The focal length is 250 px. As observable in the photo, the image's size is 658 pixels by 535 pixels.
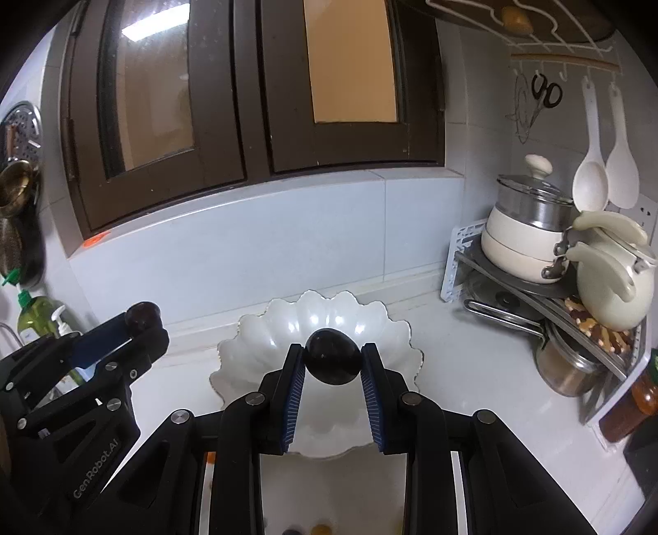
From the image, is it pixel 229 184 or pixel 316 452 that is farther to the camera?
pixel 229 184

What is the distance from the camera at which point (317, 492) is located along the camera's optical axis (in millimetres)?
220

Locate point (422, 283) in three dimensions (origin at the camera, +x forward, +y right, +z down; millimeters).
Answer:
(506, 188, 0)

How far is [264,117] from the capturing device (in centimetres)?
33.7

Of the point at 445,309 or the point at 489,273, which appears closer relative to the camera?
the point at 489,273

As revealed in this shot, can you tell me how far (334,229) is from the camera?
0.40 meters

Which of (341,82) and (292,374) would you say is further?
(341,82)

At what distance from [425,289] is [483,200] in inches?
9.46

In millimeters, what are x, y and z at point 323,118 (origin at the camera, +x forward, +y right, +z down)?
(367, -15, -280)

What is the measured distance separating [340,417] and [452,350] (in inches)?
8.69

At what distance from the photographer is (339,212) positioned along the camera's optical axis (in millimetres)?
391

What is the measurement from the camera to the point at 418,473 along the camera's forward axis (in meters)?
0.04

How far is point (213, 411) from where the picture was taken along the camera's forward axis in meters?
0.32

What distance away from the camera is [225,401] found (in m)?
0.27

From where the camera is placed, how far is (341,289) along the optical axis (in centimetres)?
46.8

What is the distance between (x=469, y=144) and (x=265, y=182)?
39.0 cm

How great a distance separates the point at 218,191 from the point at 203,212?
0.07 meters

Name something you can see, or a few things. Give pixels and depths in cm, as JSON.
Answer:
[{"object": "rack", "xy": [547, 288], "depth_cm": 28.4}]
